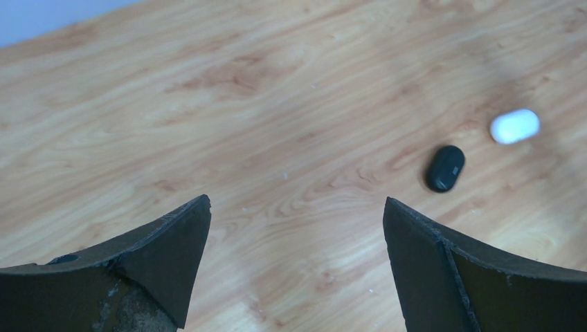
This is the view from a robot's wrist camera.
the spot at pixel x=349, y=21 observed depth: 42.0 cm.
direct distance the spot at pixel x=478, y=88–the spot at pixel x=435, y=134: 10.1 cm.
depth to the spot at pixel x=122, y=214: 34.7 cm.
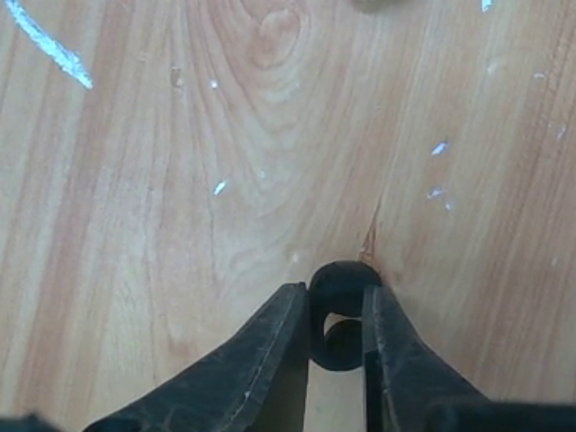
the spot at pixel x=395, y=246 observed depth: 16.6 cm.
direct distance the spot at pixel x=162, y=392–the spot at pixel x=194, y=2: 10.4 cm.
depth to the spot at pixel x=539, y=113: 15.6 cm.
